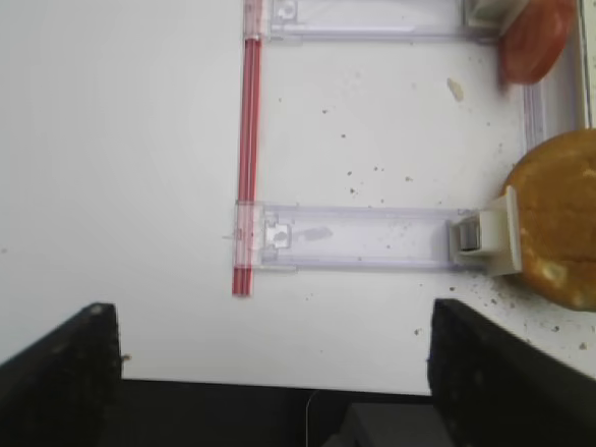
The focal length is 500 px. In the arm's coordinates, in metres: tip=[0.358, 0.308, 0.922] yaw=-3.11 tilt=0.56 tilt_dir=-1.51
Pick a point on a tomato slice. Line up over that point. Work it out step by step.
Tomato slice: pixel (531, 46)
Where the gripper would land: (275, 323)
Gap right in the picture ≈ 0.134 m
Gap up in the picture ≈ 0.141 m
Picture right, in the arm's axes = (cos(yaw), sin(yaw)) = (cos(-3.11), sin(-3.11)) = (-1.000, -0.032)
Picture up, in the arm's axes = (-sin(yaw), cos(yaw)) = (0.032, -1.000)
Move = gap right × picture right + gap up × picture up = 0.134 × (-1.000, -0.032) + 0.141 × (0.032, -1.000) = (-0.129, -0.145) m
Target = tip + move = (0.358, 0.308) + (-0.129, -0.145) = (0.229, 0.163) m
Length of the move = √((-0.129)² + (-0.145)²) = 0.194 m
Already lined up (within 0.02 m)? 0.194 ≥ 0.02, so no
